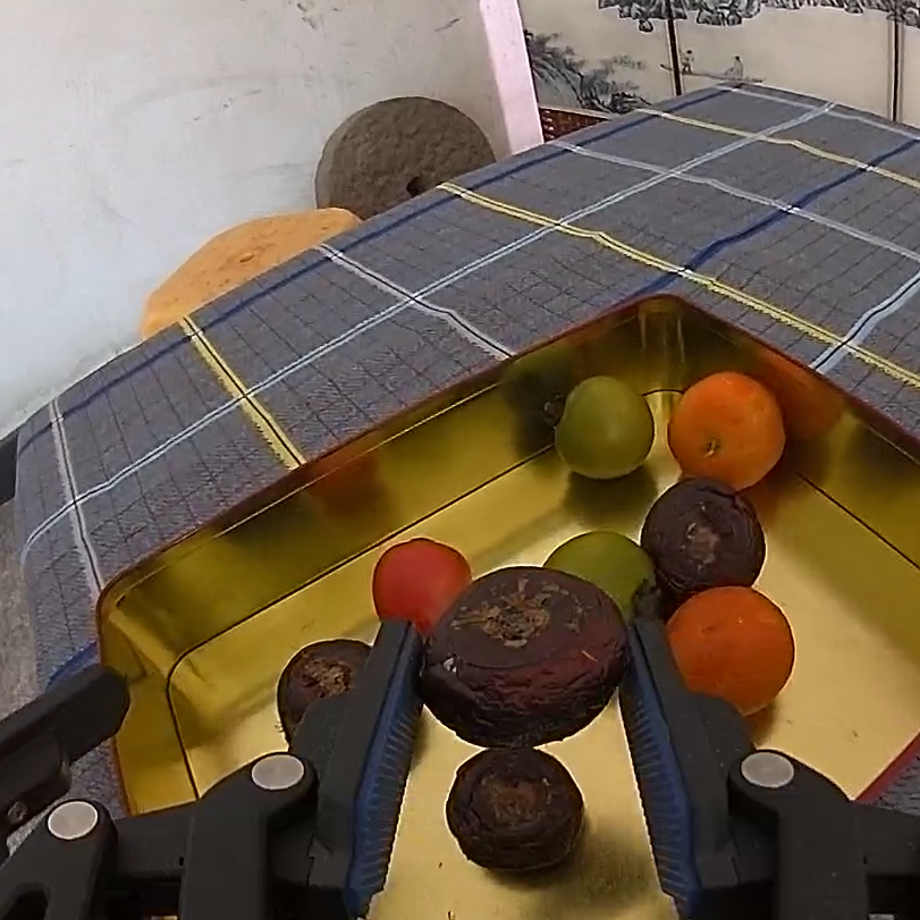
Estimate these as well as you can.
Q: Would an on-camera flash light the dark wrinkled fruit at (x=526, y=655) more strongly than the red fruit at (x=420, y=579)?
A: yes
Q: If the tray at (x=899, y=568) must leave the photo by the nearest side, which way does it travel, right or left?
A: right
Q: Relative to the dark wrinkled fruit at (x=526, y=655), does the red fruit at (x=420, y=579) belong to the background or the foreground of the shot?
A: the background
